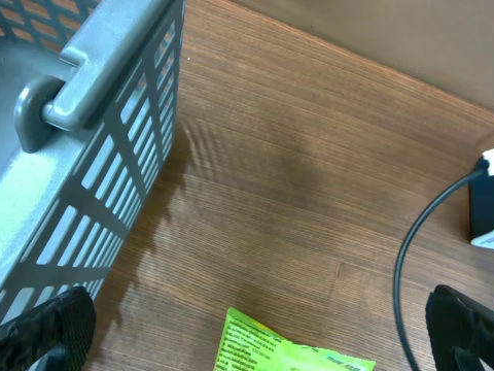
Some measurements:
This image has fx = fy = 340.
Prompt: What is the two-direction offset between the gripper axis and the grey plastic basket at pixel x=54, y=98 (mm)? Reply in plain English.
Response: In the end effector's frame, pointing the fingers straight at the grey plastic basket at pixel x=54, y=98 calls for a shift of 74mm left and 48mm up.

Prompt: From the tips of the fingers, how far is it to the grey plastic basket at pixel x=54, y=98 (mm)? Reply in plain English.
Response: The gap from the gripper tips to the grey plastic basket at pixel x=54, y=98 is around 101mm.

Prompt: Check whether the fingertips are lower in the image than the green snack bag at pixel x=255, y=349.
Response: No.

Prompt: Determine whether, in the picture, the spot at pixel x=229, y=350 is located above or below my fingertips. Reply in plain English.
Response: The spot at pixel x=229, y=350 appears below the fingertips in the picture.

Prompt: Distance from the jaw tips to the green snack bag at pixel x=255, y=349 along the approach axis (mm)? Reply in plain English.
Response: Counting only the direction the gripper points, the green snack bag at pixel x=255, y=349 is ahead of the jaw tips by 140mm.

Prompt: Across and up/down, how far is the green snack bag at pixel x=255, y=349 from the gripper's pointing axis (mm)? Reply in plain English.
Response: In the tool frame, pointing the fingers straight at the green snack bag at pixel x=255, y=349 calls for a shift of 7mm left and 199mm down.

